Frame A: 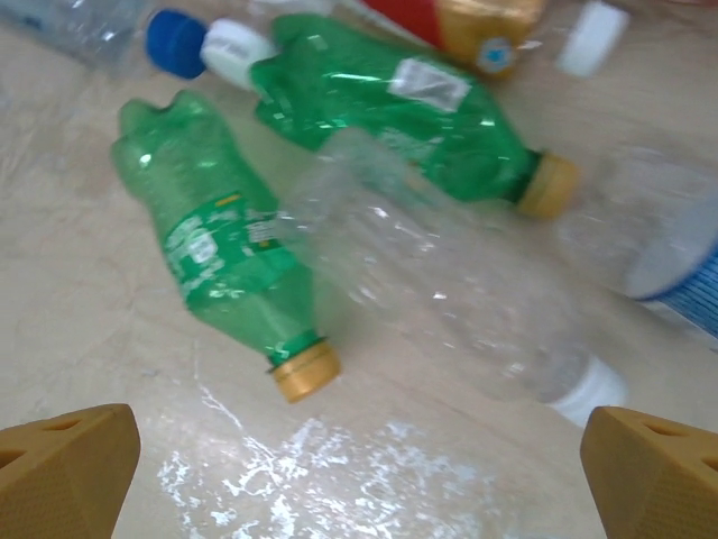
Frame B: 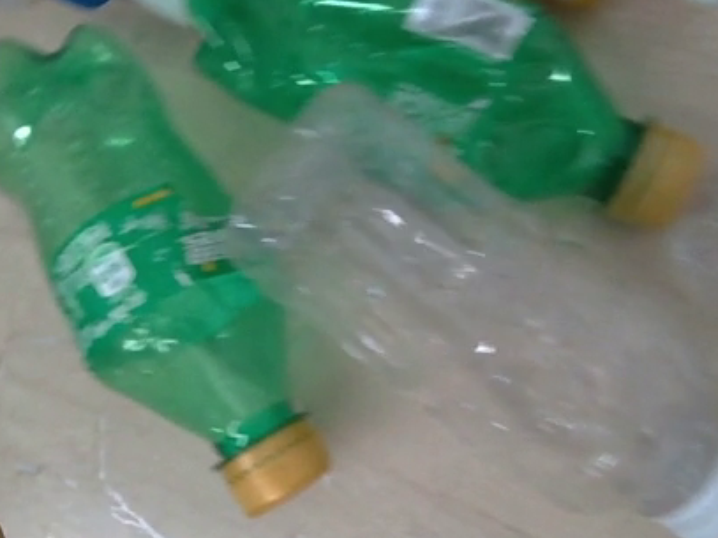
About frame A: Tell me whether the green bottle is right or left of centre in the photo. left
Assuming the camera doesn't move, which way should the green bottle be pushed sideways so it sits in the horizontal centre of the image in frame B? right
